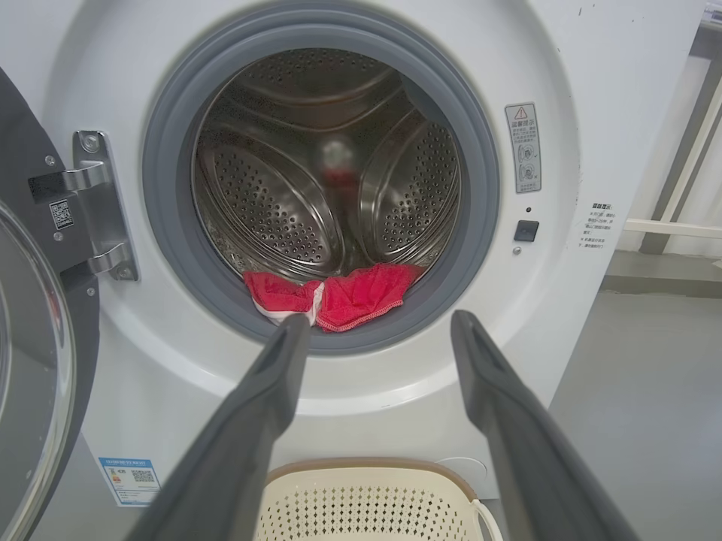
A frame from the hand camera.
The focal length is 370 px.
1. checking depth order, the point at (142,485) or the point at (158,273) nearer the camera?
the point at (158,273)
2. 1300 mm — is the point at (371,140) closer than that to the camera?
yes
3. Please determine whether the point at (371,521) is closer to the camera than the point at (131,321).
no
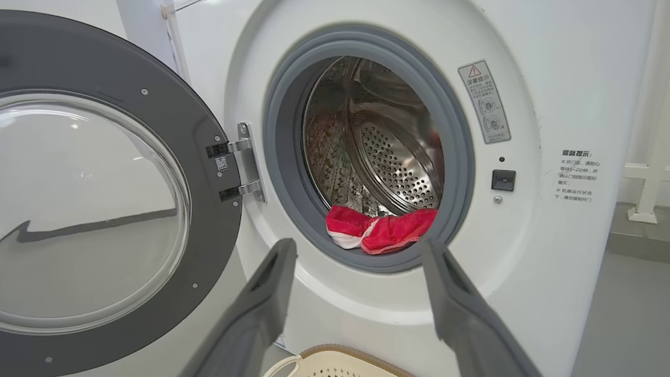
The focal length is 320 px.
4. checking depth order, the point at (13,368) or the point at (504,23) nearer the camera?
the point at (504,23)
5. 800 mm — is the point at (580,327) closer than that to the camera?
yes
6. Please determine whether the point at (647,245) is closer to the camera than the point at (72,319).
no
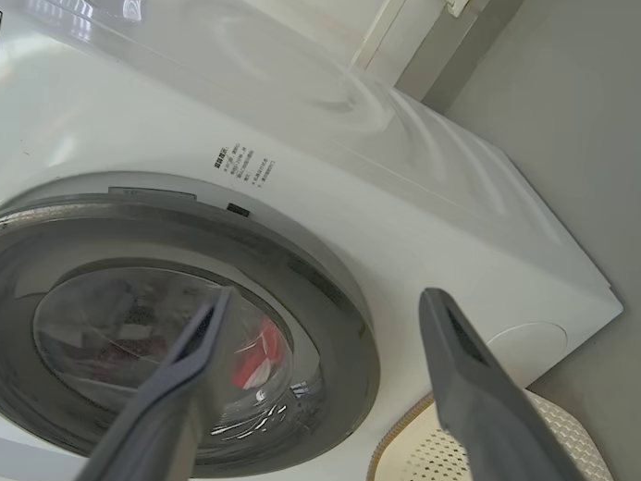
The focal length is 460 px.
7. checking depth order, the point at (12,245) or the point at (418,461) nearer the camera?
the point at (12,245)
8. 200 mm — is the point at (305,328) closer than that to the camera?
no
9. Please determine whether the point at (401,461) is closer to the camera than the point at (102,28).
no
